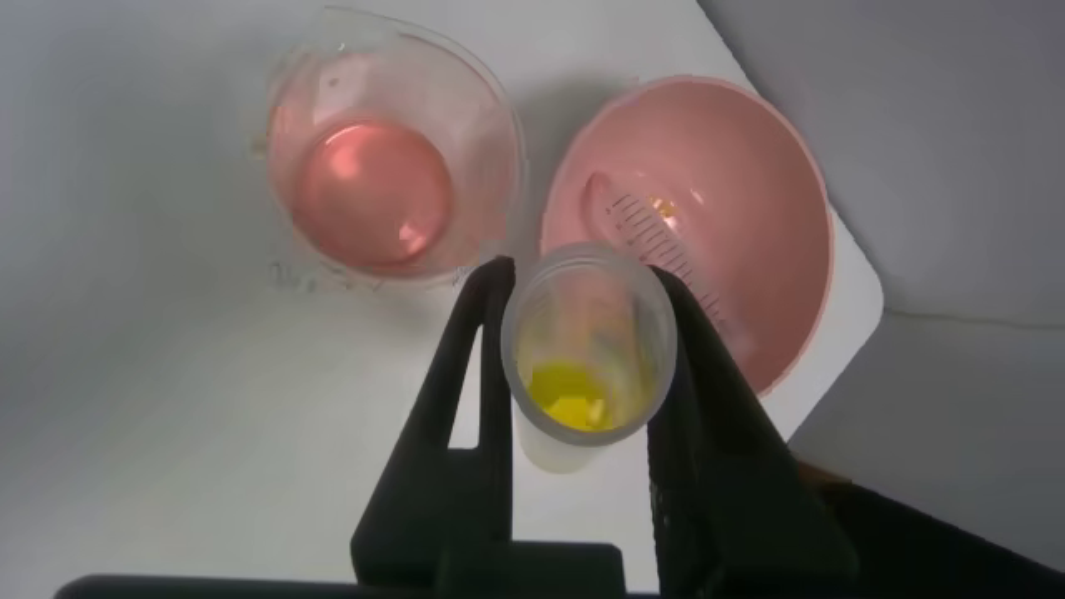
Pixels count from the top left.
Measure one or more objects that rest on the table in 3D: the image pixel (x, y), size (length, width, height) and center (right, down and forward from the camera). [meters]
1. pink bowl: [739, 192], [0.142, 0.111, 0.071], [0.074, -0.039, 0.275] m

